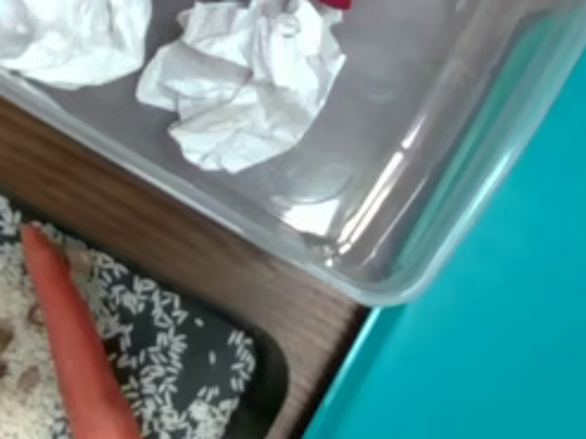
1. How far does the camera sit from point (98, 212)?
Point (98, 212) has a depth from the camera of 349 millimetres.
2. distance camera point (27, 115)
In camera coordinates, point (27, 115) has a depth of 343 millimetres.
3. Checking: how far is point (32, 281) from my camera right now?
Seen from the camera, point (32, 281) lies at a depth of 325 millimetres.
